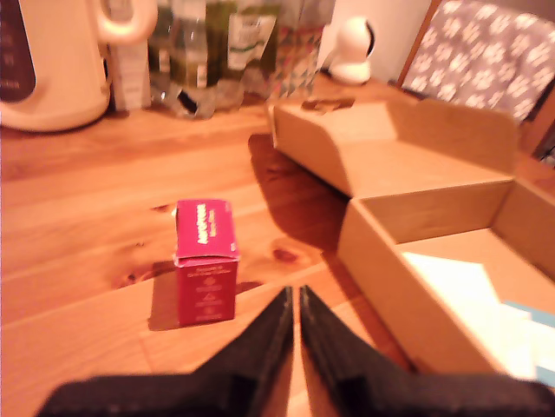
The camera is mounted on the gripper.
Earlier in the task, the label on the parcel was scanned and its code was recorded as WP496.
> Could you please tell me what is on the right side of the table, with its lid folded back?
It is an open brown cardboard box.
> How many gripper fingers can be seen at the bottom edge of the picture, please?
There are two dark gripper fingers visible at the bottom edge.
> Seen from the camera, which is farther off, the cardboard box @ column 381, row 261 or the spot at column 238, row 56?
The spot at column 238, row 56
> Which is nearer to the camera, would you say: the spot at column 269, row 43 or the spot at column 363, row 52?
The spot at column 269, row 43
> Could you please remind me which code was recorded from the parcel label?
The code recorded from the parcel label was WP496.
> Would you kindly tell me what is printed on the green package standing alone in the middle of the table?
The small package standing alone there is actually red or pinkish-red rather than green, and it has white lettering on it.
